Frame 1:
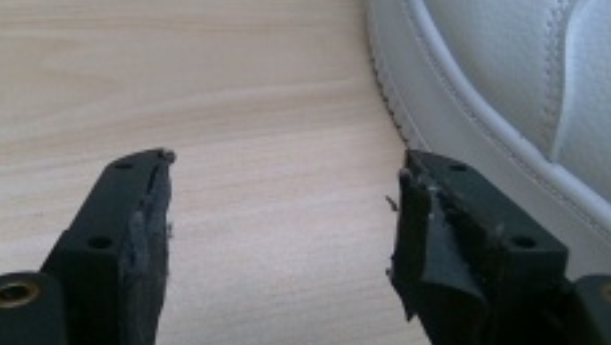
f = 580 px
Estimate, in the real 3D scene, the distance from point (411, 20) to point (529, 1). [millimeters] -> The distance is about 37 millimeters.
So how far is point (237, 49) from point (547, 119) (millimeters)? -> Best guess: 99 millimeters.
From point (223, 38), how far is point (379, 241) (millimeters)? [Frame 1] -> Close to 88 millimeters.
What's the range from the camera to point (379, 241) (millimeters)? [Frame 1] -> Maybe 153 millimeters.
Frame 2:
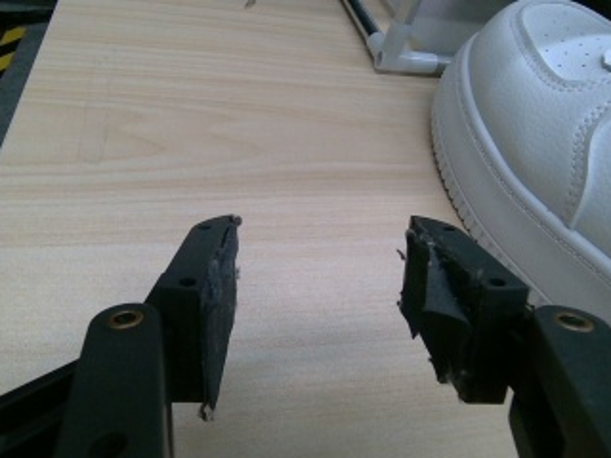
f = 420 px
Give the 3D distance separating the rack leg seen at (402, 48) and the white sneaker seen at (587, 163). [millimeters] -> About 135 millimeters, straight-line.
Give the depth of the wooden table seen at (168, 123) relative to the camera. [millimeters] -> Close to 181 millimeters.
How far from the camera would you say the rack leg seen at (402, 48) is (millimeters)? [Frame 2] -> Its depth is about 236 millimeters.
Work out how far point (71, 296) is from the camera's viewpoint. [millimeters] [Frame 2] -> 122 millimeters or so.
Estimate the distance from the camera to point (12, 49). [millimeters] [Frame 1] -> 173 millimeters, roughly.
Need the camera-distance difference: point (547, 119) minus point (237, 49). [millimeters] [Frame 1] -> Close to -56 millimeters.
